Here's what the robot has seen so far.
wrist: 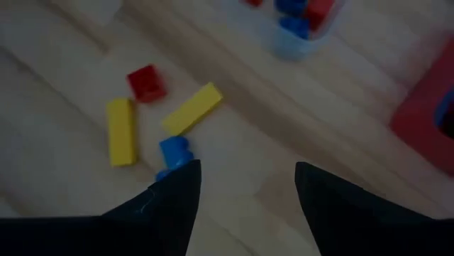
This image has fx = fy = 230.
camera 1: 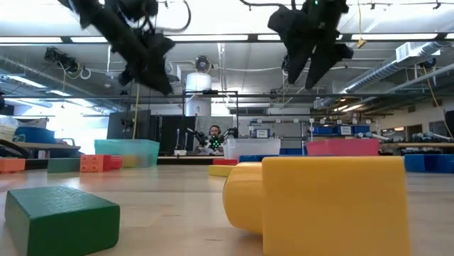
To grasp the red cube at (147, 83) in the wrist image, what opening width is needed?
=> 34 millimeters.
